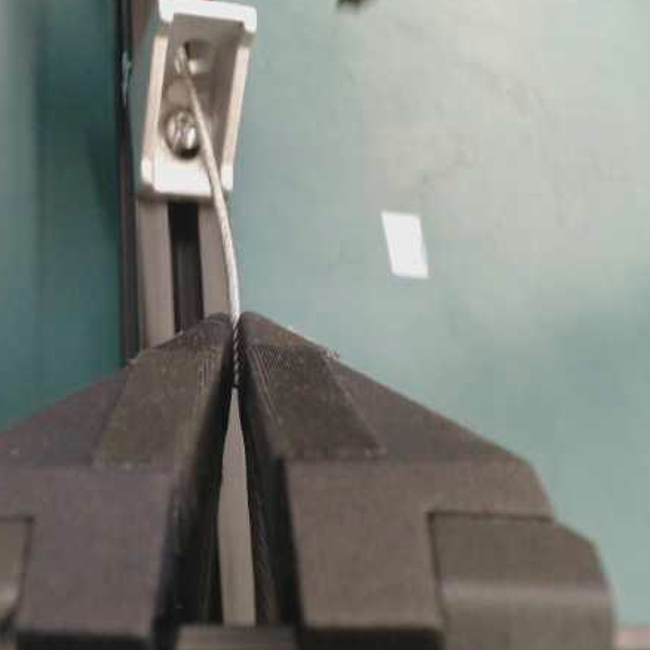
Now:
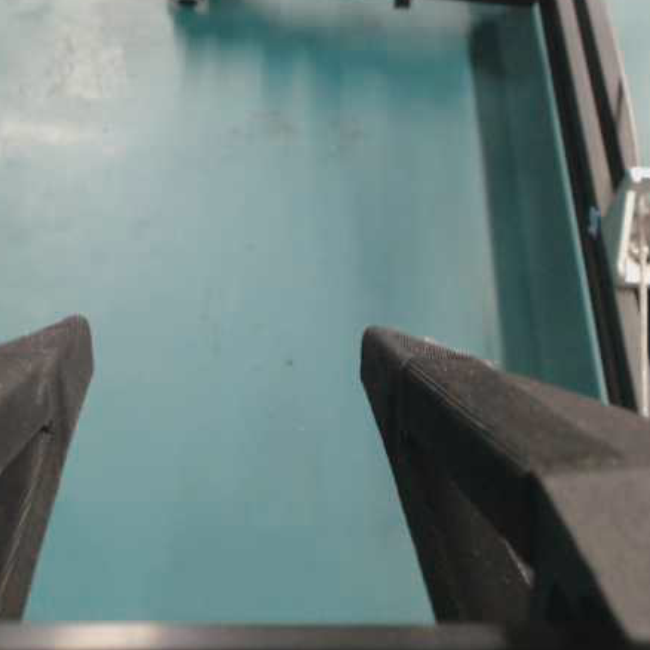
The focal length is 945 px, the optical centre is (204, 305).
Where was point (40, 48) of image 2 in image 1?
out of view
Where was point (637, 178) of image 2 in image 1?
[167, 15]
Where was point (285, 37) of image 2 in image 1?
out of view
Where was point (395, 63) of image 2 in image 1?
out of view
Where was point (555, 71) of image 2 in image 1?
out of view
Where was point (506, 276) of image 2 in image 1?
[9, 157]
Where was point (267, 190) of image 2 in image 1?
out of view
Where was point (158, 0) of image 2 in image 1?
out of view
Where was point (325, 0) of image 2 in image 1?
out of view
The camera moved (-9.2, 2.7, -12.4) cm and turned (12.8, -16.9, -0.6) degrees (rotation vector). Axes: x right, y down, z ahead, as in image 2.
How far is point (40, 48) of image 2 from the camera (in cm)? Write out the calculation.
Same point in image 1: out of view, so can't triangulate
Depth by eye ≈ 42.4 cm
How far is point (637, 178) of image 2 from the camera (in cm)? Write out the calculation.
Same point in image 1: (167, 15)
Lens distortion: small
With the camera's turn undone = (167, 15) rotated by (-12.8, 16.9, 0.6) degrees = (450, 232)
Shift in x = 450 − 637 = -187 px
Pixels from centre = 450 − 204 = 246 px
Depth = (focal length × move right − pixels from centre × move ahead) ÷ shift = (945 × (-9.2) − 246 × (-12.4)) ÷ (-187) = (-8694 − (-3050.4)) ÷ (-187) = -5643.6 ÷ (-187) = 30.2 cm
